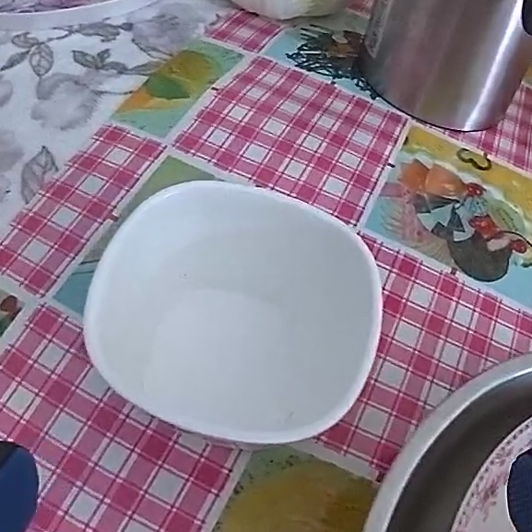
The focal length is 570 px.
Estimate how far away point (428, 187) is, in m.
0.350
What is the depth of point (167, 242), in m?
0.248
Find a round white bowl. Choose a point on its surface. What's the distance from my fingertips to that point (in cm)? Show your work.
Where the fingertips would meet: at (266, 427), depth ≈ 13.1 cm
Round white bowl: at (235, 306), depth ≈ 28.0 cm
Forward = object depth - fingertip depth = 28.0 - 13.1 = 14.9 cm
Right of the fingertips ≈ -1.6 cm
Down from the fingertips ≈ -2.1 cm
Total distance = sqrt(forward^2 + right^2 + down^2) = sqrt(14.9^2 + (-1.6)^2 + (-2.1)^2) = 15.1 cm
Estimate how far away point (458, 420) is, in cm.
20.6
